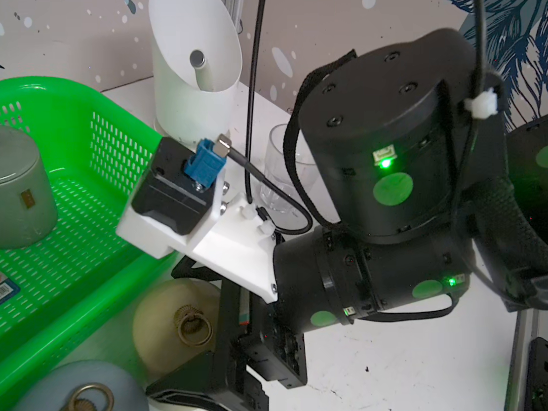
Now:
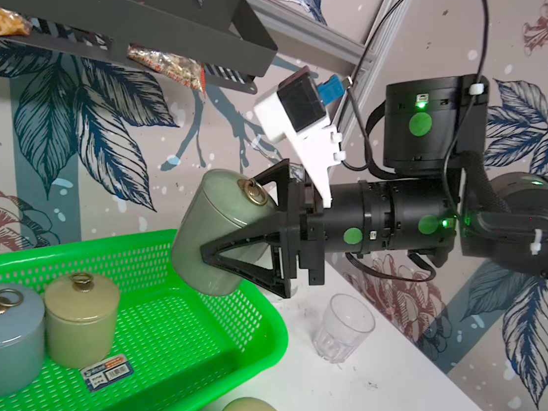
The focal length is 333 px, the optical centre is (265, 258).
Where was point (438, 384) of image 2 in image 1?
hidden
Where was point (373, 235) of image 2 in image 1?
moved
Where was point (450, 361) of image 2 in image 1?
hidden
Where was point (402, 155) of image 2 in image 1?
moved
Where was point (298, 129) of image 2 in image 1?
moved
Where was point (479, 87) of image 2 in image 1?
moved
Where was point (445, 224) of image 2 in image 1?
moved
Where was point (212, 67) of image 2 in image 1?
out of view
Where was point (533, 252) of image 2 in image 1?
moved
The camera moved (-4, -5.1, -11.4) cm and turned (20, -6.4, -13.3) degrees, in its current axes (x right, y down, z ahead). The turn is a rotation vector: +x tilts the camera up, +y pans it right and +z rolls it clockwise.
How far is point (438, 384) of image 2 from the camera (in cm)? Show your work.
In image 1: hidden, so can't triangulate
Depth ≈ 64.0 cm
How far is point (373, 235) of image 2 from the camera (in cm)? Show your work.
In image 1: it moved, so can't triangulate
Depth ≈ 27.0 cm
